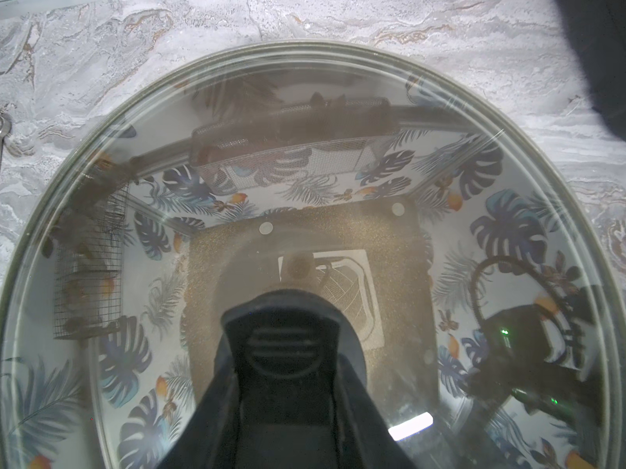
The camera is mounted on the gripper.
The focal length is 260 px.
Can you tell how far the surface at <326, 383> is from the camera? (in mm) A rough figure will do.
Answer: roughly 76 mm
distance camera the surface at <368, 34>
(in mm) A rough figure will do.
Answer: roughly 254 mm
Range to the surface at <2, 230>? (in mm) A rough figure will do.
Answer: roughly 222 mm
